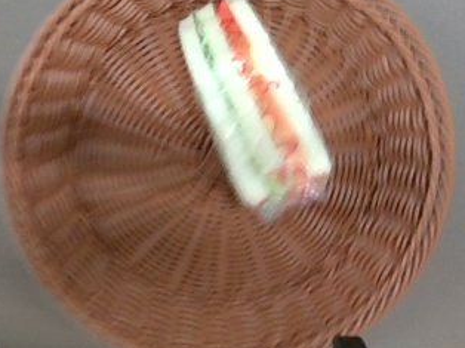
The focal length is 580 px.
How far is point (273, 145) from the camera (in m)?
0.297
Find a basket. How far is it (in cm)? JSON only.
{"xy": [132, 225], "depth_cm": 42.2}
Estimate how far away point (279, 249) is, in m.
0.422
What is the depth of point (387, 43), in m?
0.356
